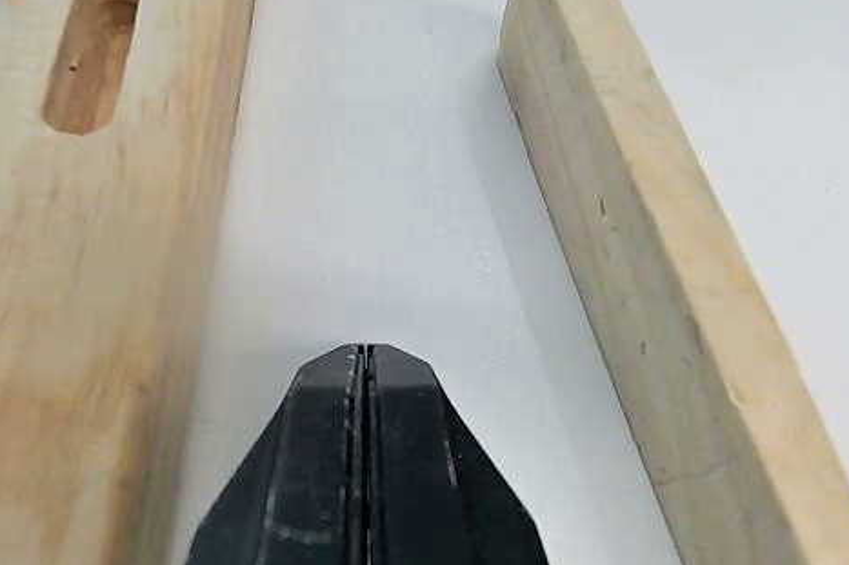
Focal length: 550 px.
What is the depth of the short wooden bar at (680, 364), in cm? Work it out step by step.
Physical span ≈ 2.7 cm
Endpoints: (616, 389), (777, 327)
Span in the image = √((777 - 616)² + (389 - 327)²) = 173 px
Distance = focal length · physical span / span in the image = 550 · 2.7 / 173 = 8.6 cm
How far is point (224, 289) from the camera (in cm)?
10.5
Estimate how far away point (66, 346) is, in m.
0.071
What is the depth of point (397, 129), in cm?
11.9
